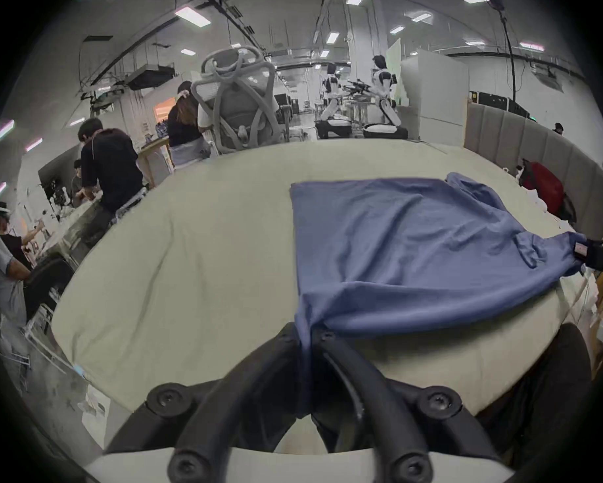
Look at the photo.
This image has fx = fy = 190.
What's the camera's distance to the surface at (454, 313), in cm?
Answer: Depth: 13.2 cm.
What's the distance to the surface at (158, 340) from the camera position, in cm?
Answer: It's 19.3 cm away.
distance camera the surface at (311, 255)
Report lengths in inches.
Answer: Roughly 11.0 in.
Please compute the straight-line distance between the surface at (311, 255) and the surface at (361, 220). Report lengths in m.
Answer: 0.124 m
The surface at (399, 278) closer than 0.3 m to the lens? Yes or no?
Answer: yes
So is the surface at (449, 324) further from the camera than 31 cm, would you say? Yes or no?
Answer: no
